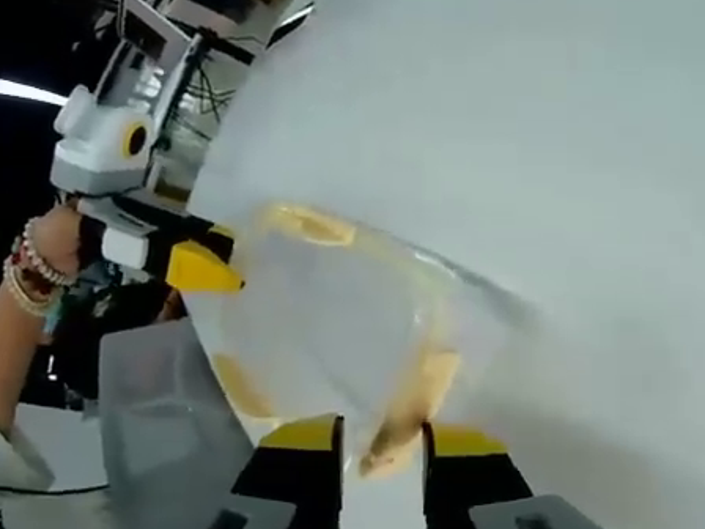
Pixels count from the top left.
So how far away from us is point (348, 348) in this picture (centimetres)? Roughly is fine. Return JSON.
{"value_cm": 24}
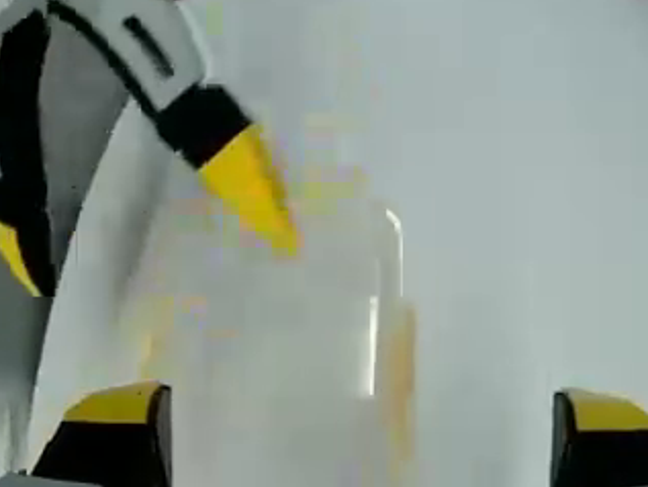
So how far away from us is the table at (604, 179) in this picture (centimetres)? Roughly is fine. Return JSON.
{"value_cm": 25}
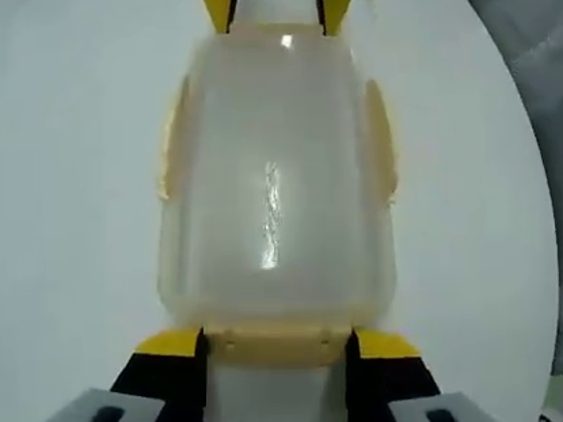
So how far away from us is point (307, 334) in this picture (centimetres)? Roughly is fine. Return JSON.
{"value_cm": 11}
